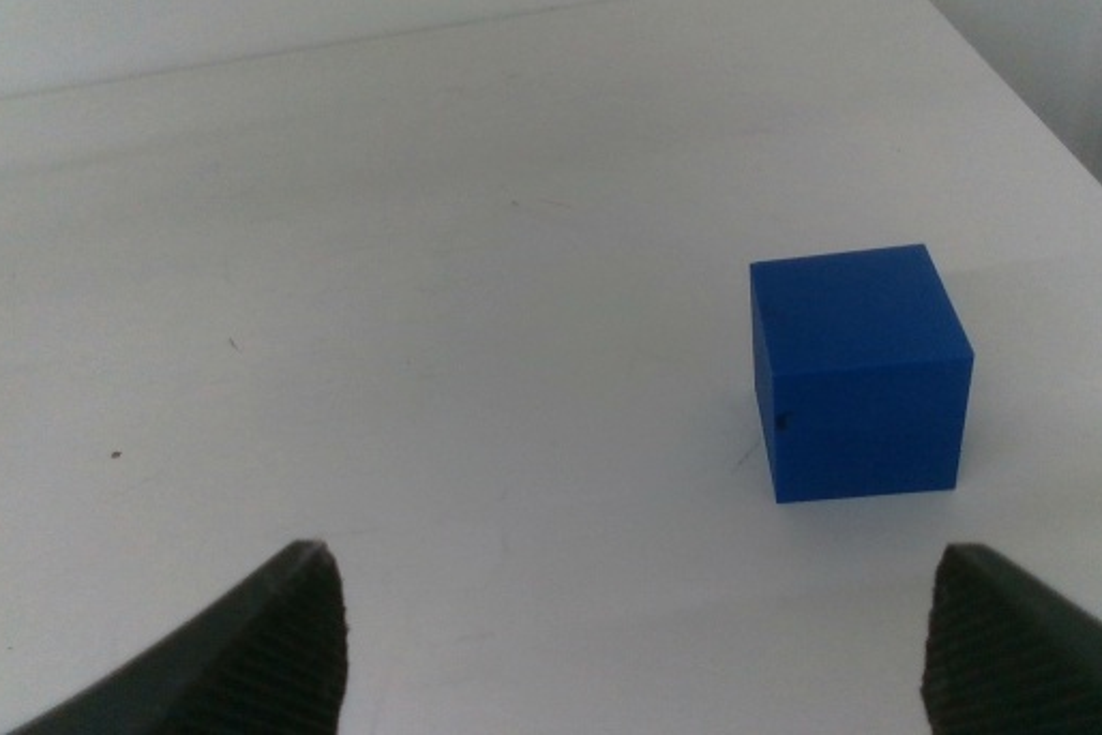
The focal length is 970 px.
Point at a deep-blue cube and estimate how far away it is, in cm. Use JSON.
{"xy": [860, 341], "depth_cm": 25.3}
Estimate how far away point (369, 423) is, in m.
0.334
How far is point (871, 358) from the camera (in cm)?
24.8
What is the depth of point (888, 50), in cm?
50.1
